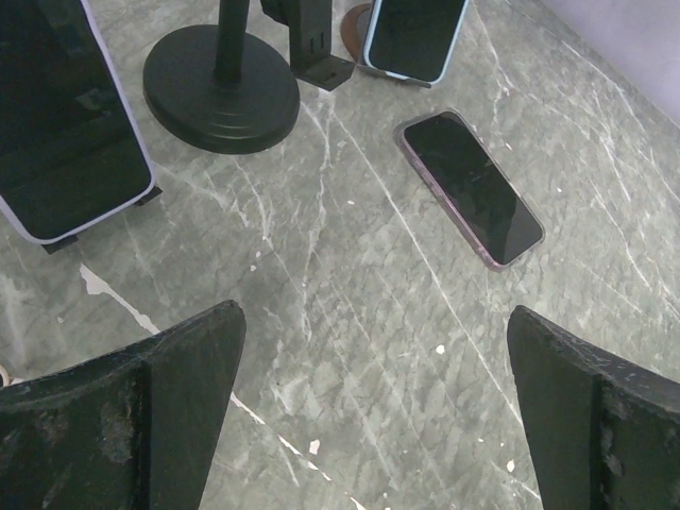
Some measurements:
Which image half, right or left, should the arm drop a lid in so it shares a side with the dark phone at pixel x=458, y=167? -> Right
From the camera's view, which side of the dark phone at pixel x=458, y=167, right or left, is farther from the gripper? -> Right
